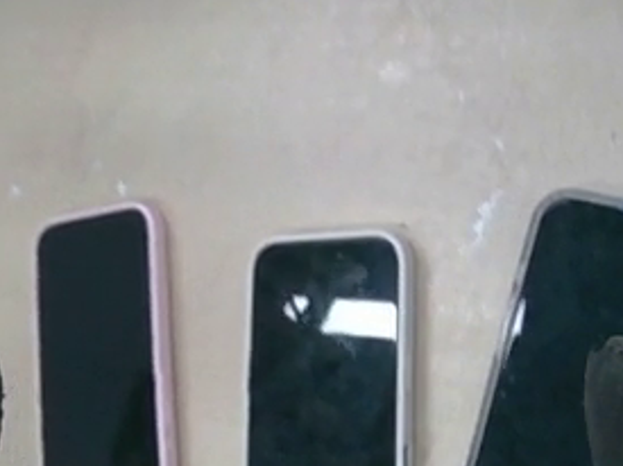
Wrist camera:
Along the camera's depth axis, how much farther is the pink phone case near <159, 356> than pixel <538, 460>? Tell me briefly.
by 84 millimeters
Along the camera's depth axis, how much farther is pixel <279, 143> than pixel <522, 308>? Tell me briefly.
by 71 millimeters
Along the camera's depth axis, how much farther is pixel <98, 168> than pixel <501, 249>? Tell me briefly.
by 101 millimeters
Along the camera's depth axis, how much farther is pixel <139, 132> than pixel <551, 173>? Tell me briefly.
by 97 millimeters
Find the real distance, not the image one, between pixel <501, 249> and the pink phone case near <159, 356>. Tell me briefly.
Roughly 164 millimeters in a straight line.
